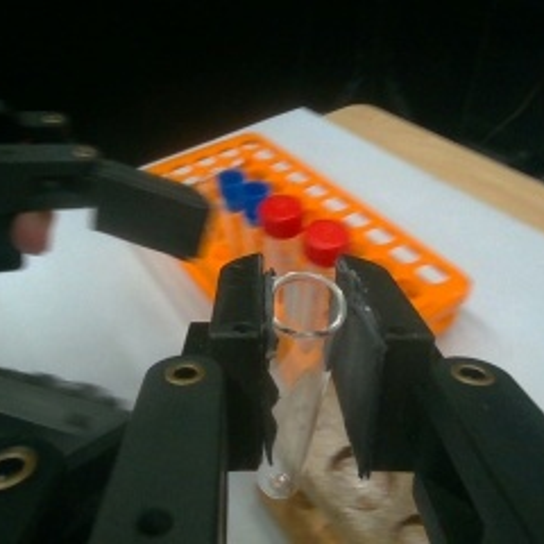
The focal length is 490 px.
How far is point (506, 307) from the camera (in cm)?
33.4
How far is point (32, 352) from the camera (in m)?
0.325
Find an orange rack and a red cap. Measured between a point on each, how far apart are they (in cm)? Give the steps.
Orange rack: at (434, 282), depth: about 29.1 cm
Red cap: at (327, 232), depth: about 20.8 cm
Gap across the image: about 7.9 cm
Depth gap = 29.1 - 20.8 = 8.3 cm
Distance = sqrt(gap across the image^2 + depth gap^2) = sqrt(7.9^2 + 8.3^2) = 11.5 cm
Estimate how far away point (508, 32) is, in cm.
124.0
